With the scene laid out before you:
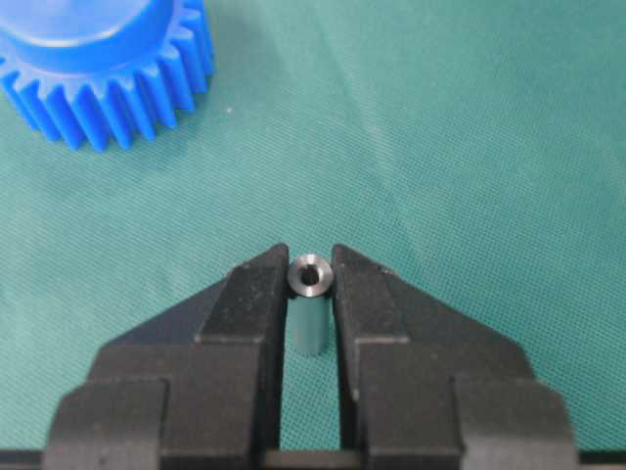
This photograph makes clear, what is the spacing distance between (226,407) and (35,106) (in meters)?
0.170

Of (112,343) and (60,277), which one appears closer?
(112,343)

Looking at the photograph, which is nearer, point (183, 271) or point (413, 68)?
point (183, 271)

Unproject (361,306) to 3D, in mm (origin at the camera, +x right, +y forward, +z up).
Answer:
(9, 111, -11)

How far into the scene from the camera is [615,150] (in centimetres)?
22.7

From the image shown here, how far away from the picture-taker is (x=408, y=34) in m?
0.254

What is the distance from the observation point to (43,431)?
0.608 feet

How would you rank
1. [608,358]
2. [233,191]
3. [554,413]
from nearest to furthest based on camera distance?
[554,413] → [608,358] → [233,191]

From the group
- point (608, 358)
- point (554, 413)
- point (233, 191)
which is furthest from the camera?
point (233, 191)

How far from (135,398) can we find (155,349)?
13 millimetres

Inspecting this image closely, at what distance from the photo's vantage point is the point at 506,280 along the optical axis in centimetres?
20.5

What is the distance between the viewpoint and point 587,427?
184 millimetres

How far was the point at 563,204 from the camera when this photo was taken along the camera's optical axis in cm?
21.7

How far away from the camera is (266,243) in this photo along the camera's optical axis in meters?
0.213

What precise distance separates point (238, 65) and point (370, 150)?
0.065 m

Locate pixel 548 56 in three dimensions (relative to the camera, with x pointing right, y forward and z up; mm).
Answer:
(93, 248, 73)

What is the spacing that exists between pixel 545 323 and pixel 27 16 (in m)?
0.190

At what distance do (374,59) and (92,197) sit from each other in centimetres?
11.8

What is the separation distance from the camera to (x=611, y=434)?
0.182 m

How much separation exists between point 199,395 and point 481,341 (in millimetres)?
43

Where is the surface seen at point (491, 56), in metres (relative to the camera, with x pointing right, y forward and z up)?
(0.071, 0.248, 0.073)

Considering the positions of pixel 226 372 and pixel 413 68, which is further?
pixel 413 68

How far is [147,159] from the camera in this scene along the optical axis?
0.752 feet
